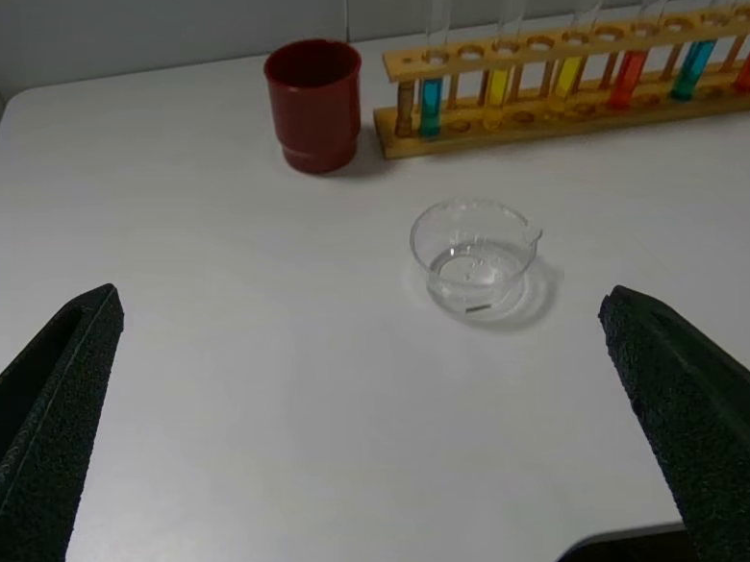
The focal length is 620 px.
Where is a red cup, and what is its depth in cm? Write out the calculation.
Position in the image: (312, 70)
Opposite edges: (312, 39), (312, 172)
Apparent span = 172 - 39 = 133 px
Actual span ≈ 11.3 cm
Distance from the camera = focal length · actual span / apparent span = 620 · 11.3 / 133 = 52.7 cm
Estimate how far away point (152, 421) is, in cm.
41.2
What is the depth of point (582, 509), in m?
0.350
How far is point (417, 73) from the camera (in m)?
0.502
